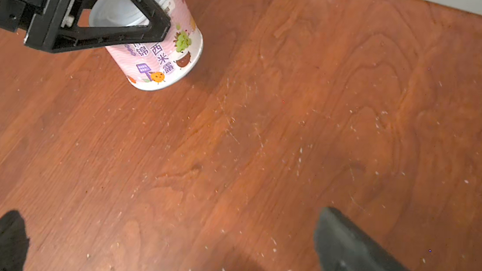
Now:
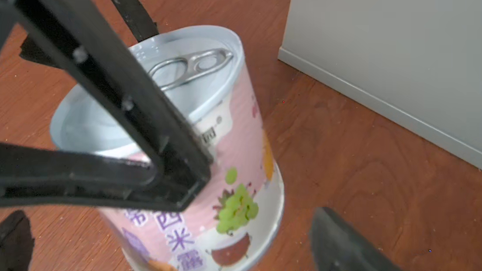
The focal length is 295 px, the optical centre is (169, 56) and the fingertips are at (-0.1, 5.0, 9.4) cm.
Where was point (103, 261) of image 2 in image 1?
[119, 171]
